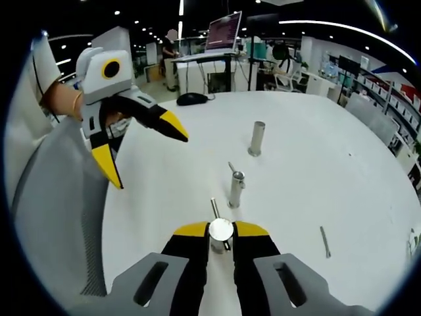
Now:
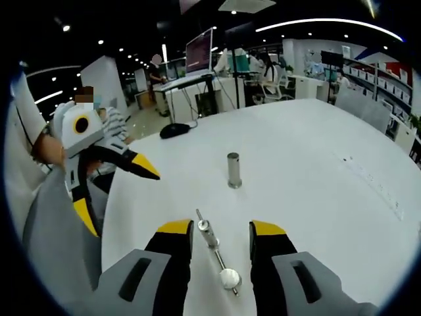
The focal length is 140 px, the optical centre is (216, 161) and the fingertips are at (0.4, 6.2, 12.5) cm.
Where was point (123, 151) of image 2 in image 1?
[151, 105]
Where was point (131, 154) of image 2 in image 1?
[159, 109]
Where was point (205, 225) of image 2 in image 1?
[239, 175]
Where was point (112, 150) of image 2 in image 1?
[139, 103]
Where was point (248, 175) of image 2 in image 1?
[266, 147]
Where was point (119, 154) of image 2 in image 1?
[146, 107]
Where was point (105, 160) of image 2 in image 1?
[127, 113]
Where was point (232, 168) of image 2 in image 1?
[256, 134]
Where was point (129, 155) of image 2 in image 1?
[157, 110]
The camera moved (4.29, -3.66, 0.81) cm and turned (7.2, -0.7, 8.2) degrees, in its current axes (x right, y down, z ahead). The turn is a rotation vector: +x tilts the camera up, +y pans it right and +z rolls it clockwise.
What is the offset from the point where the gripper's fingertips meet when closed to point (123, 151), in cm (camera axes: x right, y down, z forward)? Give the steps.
In image 1: (151, 105)
Lens distortion: too large to triangulate
Depth by eye ≈ 18.0 cm
Right of the camera ≈ -14.2 cm
Down from the camera ≈ -1.5 cm
From the fingertips = (right, down, depth) − fingertips = (-14.2, -1.5, 18.0) − (0.4, 6.2, 12.5) = (-14.6, -7.7, 5.5) cm
Is that point where the fingertips would close? no
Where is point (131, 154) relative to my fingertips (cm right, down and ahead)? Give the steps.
In image 1: (159, 109)
Lens distortion: too large to triangulate
Depth by eye ≈ 18.1 cm
Right of the camera ≈ -12.8 cm
Down from the camera ≈ -1.0 cm
From the fingertips = (right, down, depth) − fingertips = (-12.8, -1.0, 18.1) − (0.4, 6.2, 12.5) = (-13.2, -7.2, 5.6) cm
Is that point where the fingertips would close? no
